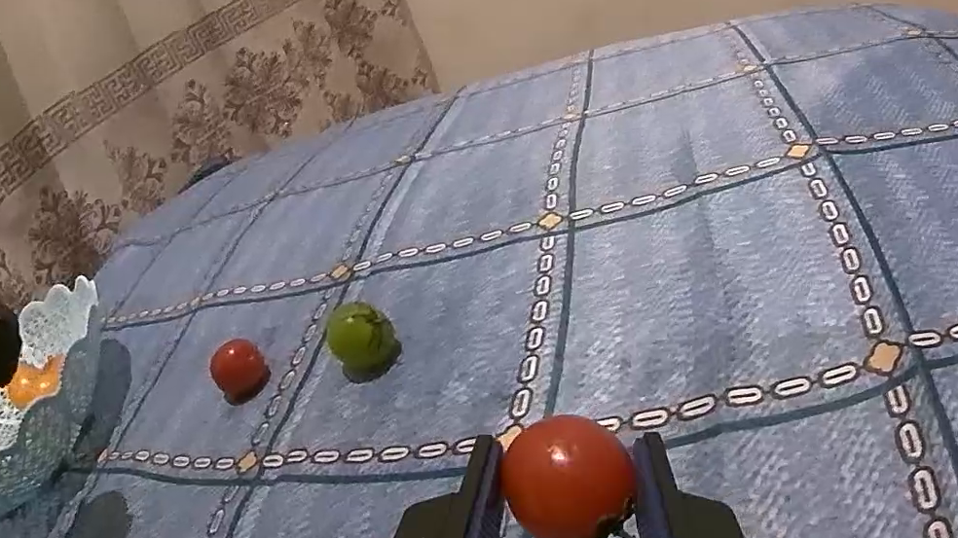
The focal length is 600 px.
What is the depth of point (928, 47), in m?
0.32
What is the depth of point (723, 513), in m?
0.09
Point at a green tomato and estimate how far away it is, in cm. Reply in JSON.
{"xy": [358, 335], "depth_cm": 24.0}
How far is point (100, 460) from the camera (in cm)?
25.1
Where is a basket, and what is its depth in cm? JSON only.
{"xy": [55, 308], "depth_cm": 33.2}
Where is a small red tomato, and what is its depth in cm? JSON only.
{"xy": [238, 368], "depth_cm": 25.6}
